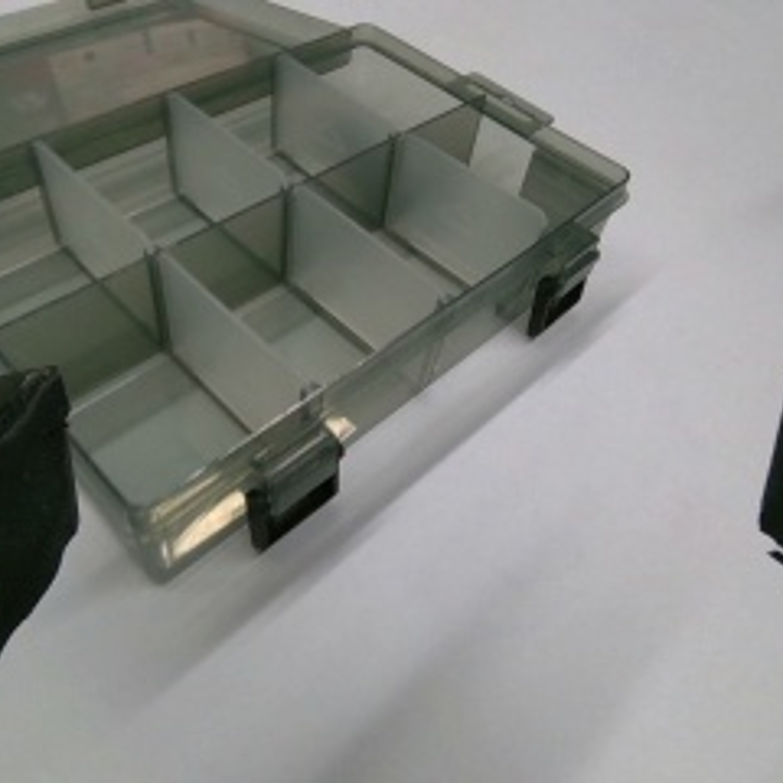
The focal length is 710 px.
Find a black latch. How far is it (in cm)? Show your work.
Location: (298, 487)
Endpoints: (249, 517), (342, 445)
Span in pixels = √((342 − 249)² + (517 − 445)²) = 118 px
Real span ≈ 2.8 cm
Depth = focal length × real span ÷ span in pixels = 710 × 2.8 ÷ 118 = 16.8 cm
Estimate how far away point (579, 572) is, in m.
0.19
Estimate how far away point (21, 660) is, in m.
0.16
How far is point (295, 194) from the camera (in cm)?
21.2
